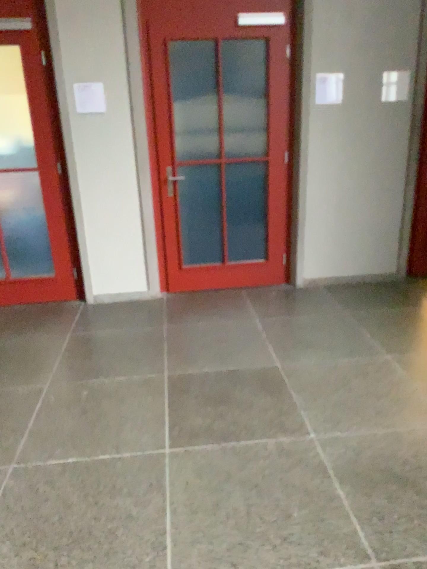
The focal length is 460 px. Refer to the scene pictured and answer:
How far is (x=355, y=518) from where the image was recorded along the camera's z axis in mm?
1737

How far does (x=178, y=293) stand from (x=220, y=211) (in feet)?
2.65

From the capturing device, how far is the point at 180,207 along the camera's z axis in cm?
388

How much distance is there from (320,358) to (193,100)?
7.22ft

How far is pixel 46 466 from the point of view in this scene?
80.7 inches

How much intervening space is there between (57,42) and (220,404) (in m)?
2.78

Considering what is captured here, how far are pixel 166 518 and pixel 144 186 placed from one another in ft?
8.45

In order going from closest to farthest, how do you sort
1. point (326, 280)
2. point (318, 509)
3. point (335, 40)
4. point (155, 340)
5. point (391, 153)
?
point (318, 509)
point (155, 340)
point (335, 40)
point (391, 153)
point (326, 280)

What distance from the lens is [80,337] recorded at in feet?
10.8

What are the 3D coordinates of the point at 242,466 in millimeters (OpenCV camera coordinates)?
(129, 818, 2014)

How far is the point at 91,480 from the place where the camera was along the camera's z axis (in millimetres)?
1966

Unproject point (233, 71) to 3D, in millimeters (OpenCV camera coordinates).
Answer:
(162, -1601, 3586)

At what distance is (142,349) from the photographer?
10.3ft

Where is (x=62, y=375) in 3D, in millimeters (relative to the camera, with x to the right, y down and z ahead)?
(-911, 590, 2812)

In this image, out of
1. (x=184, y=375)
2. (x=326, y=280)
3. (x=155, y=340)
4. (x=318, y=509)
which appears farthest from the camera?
(x=326, y=280)

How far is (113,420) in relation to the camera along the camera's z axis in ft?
7.79

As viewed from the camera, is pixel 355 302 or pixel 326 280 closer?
pixel 355 302

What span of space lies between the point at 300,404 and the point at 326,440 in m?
0.30

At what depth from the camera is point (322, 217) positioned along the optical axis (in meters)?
3.97

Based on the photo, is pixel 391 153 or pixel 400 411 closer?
pixel 400 411

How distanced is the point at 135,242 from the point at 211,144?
101 centimetres

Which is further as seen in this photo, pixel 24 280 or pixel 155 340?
pixel 24 280

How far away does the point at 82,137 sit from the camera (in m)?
3.54
